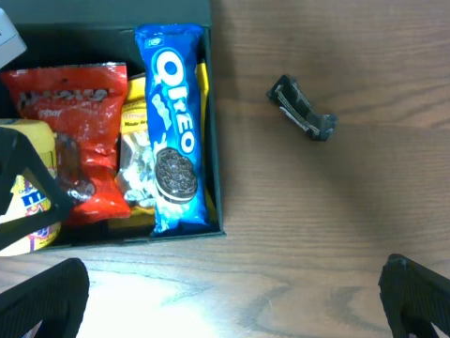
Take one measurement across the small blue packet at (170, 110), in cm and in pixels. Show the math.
True size ≈ 17.0 cm
Opposite edges: (168, 25), (174, 229)
Apparent size = √((174 − 168)² + (229 − 25)²) = 204 px
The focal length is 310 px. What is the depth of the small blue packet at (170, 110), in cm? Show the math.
Depth = focal length × true size / apparent size = 310 × 17.0 / 204 = 25.8 cm
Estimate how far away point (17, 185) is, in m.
0.224
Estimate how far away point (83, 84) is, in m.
0.286
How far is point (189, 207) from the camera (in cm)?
24.0
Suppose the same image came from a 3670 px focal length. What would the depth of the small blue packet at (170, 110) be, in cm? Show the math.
Depth = focal length × true size / apparent size = 3670 × 17.0 / 204 = 305.8 cm
